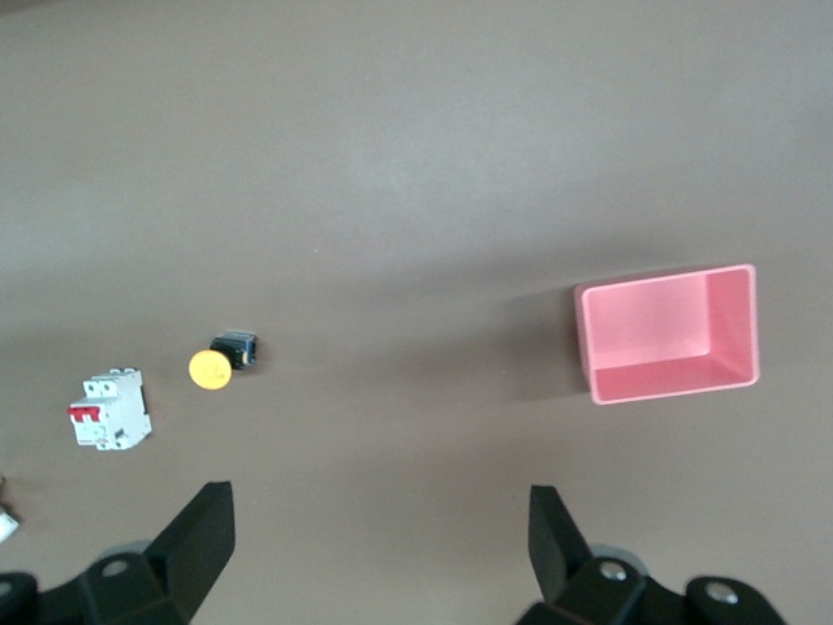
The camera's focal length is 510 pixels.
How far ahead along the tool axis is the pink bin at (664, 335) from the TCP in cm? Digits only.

34.3

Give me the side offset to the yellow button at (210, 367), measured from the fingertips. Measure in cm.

18.2 left

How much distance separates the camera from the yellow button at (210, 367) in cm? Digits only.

46.9

